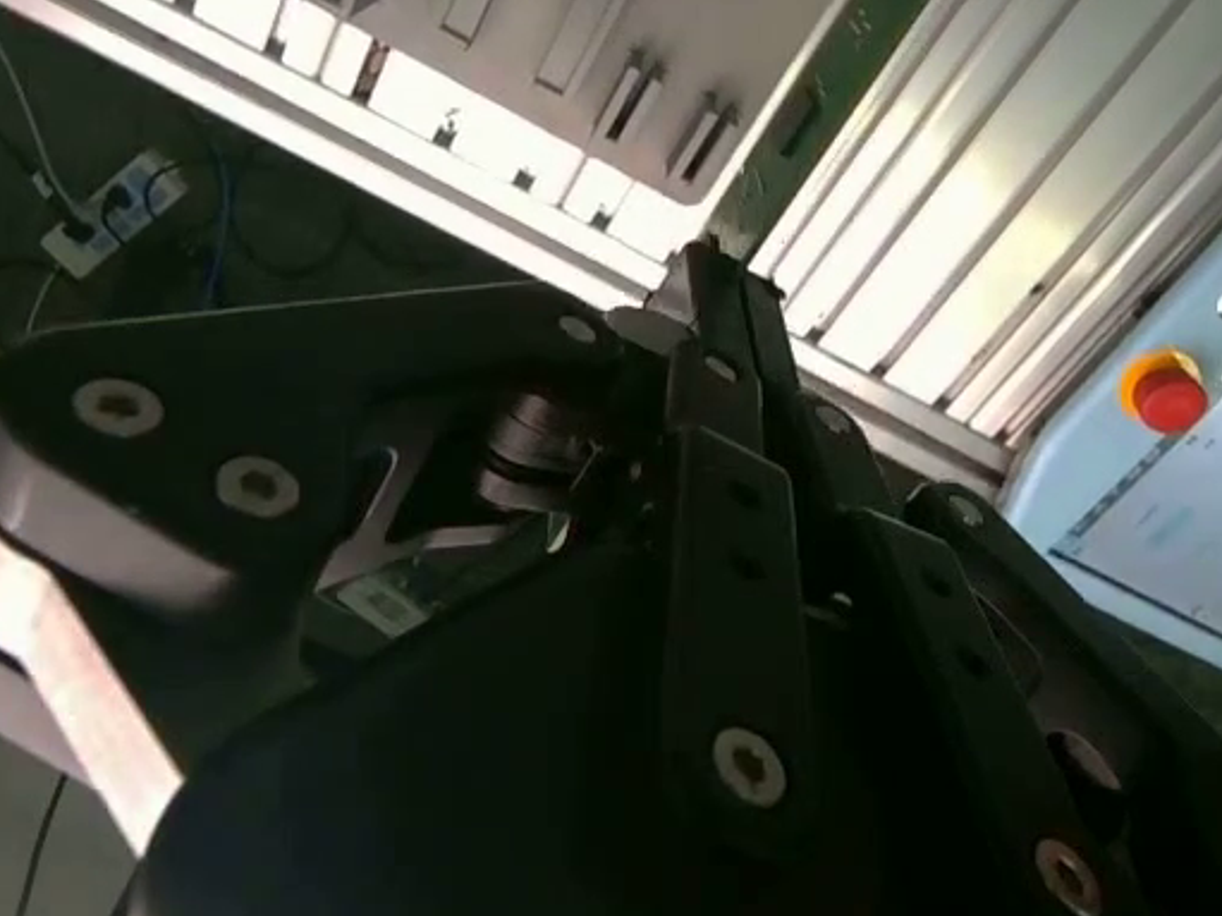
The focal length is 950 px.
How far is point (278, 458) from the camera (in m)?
0.077
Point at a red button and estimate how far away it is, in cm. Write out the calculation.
Position in the image: (1170, 402)
Endpoints: (1144, 376), (1193, 425)
Apparent size = √((1193 - 1144)² + (425 - 376)²) = 69 px
Actual size ≈ 3.1 cm
Depth = focal length · actual size / apparent size = 950 · 3.1 / 69 = 42.7 cm
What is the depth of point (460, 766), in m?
0.063
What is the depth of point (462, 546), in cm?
11.5
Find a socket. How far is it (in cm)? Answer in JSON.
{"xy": [149, 166], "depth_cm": 128.0}
